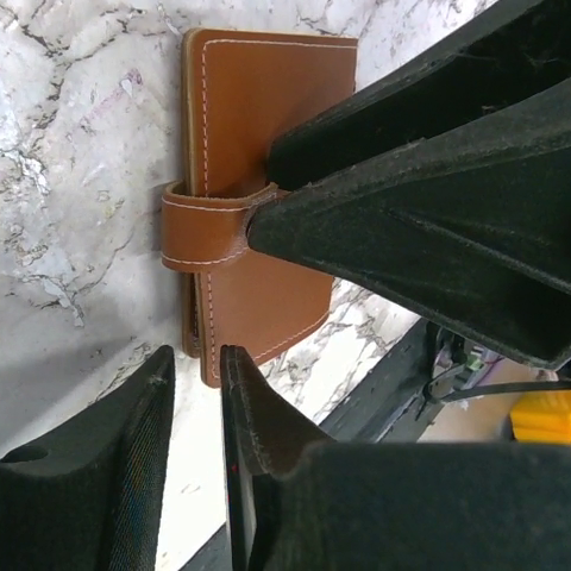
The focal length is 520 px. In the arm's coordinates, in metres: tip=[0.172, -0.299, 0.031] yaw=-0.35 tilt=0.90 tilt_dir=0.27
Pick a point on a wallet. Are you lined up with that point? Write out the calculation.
Wallet: pixel (264, 80)
Spot straight below the gripper: (146, 330)
Gap right in the picture ≈ 0.037 m
Gap up in the picture ≈ 0.074 m
Picture right, in the arm's axes = (cos(yaw), sin(yaw)) = (cos(-0.35), sin(-0.35)) = (0.939, -0.343)
Picture up, in the arm's axes = (-sin(yaw), cos(yaw)) = (0.343, 0.939)
Move = gap right × picture right + gap up × picture up = 0.037 × (0.939, -0.343) + 0.074 × (0.343, 0.939) = (0.060, 0.057) m
Target = tip + move = (0.172, -0.299) + (0.060, 0.057) = (0.232, -0.242) m
Length of the move = √(0.060² + 0.057²) = 0.083 m
Lined up (within 0.02 m)? 0.083 ≥ 0.02, so no
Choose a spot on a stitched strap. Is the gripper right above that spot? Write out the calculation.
Stitched strap: pixel (205, 220)
Spot straight below the gripper: (146, 330)
Gap right in the picture ≈ 0.007 m
Gap up in the picture ≈ 0.038 m
Picture right, in the arm's axes = (cos(yaw), sin(yaw)) = (cos(-0.35), sin(-0.35)) = (0.939, -0.343)
Picture up, in the arm's axes = (-sin(yaw), cos(yaw)) = (0.343, 0.939)
Move = gap right × picture right + gap up × picture up = 0.007 × (0.939, -0.343) + 0.038 × (0.343, 0.939) = (0.020, 0.033) m
Target = tip + move = (0.172, -0.299) + (0.020, 0.033) = (0.192, -0.266) m
Length of the move = √(0.020² + 0.033²) = 0.039 m
Lined up (within 0.02 m)? 0.039 ≥ 0.02, so no
